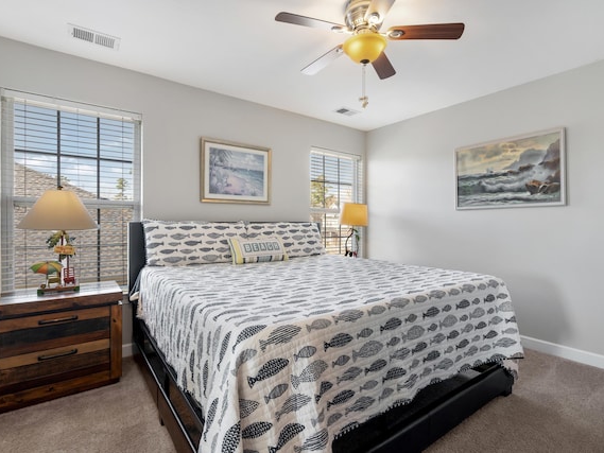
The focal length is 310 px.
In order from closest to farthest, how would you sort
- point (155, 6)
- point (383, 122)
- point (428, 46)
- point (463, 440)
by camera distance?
point (463, 440) → point (155, 6) → point (428, 46) → point (383, 122)

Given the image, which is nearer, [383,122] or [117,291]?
[117,291]

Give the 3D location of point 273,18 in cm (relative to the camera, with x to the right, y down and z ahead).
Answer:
(-20, -144, 217)

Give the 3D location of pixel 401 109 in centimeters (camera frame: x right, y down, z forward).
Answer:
(124, -145, 383)

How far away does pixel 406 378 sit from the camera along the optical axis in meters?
1.45

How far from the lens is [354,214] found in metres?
4.08

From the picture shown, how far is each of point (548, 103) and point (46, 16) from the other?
164 inches

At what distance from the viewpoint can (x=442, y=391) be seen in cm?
201

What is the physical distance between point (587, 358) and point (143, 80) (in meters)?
4.72

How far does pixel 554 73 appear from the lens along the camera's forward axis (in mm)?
2851

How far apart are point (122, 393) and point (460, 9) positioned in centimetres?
345

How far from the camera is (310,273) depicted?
239 centimetres

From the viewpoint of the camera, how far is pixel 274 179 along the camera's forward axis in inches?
152

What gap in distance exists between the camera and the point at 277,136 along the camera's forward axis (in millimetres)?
3873

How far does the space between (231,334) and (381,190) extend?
151 inches

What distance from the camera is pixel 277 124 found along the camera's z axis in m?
3.87

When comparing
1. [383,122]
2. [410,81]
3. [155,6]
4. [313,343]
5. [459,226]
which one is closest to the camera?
[313,343]

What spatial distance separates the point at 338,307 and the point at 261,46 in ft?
7.10

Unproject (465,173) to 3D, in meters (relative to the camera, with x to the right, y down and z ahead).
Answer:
(1.88, -0.61, 3.54)

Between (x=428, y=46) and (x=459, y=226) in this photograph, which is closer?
(x=428, y=46)

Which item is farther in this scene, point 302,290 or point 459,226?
point 459,226

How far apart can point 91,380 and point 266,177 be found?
250 cm

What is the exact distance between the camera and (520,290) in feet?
10.2
